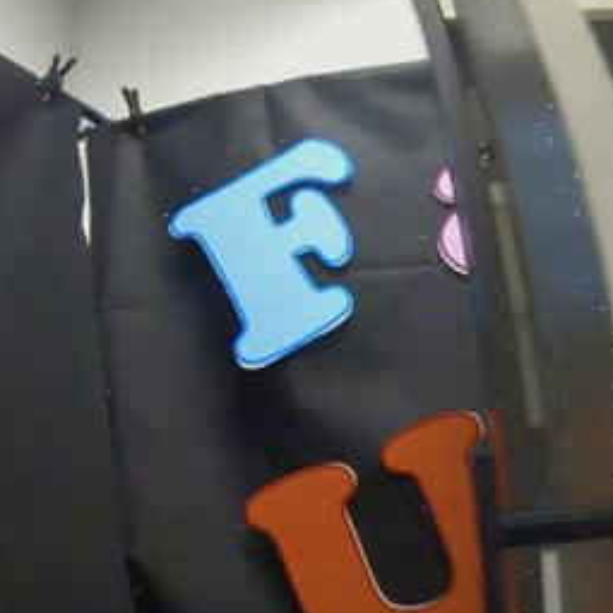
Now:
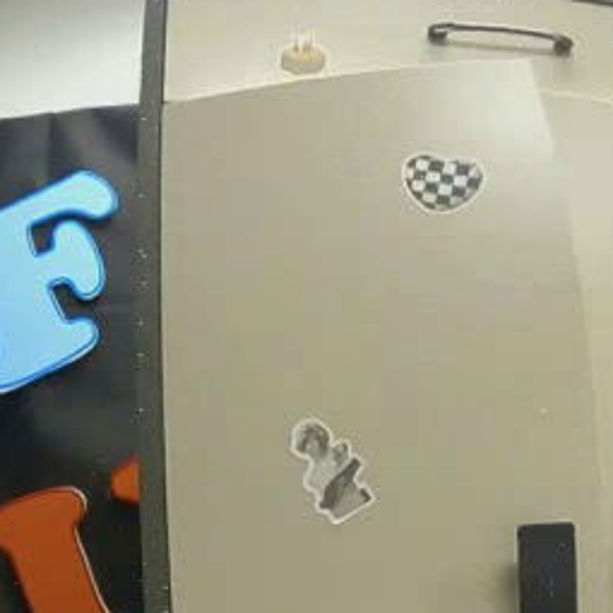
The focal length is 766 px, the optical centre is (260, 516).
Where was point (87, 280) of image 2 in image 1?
[334, 246]
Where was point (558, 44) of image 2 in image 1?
out of view
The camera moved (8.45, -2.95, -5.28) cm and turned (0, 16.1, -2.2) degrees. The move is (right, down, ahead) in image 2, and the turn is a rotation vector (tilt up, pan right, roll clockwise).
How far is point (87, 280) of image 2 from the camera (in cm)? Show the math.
In image 1: (334, 246)
Lens distortion: too large to triangulate
Estimated depth ≈ 96.7 cm
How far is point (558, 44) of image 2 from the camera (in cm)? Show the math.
In image 1: out of view, so can't triangulate
Estimated depth ≈ 43.8 cm
